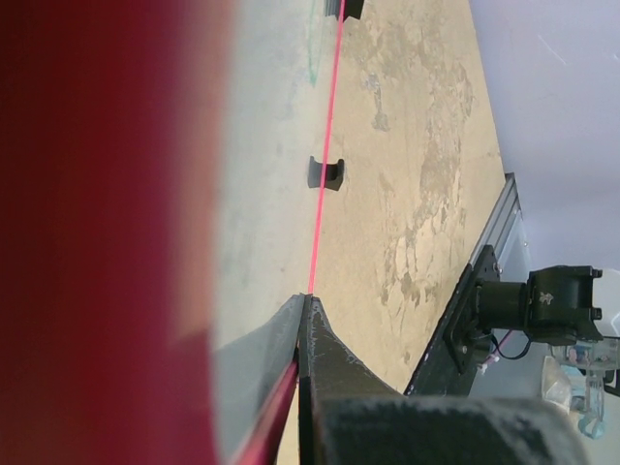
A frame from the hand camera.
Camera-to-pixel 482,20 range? Around 637 mm.
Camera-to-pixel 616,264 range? Around 734 mm.
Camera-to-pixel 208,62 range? Around 210 mm.
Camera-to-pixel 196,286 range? Around 202 mm.
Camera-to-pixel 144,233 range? Around 181 mm.
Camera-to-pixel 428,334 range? Around 472 mm.
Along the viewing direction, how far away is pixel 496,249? The camera is 661 mm from pixel 496,249.
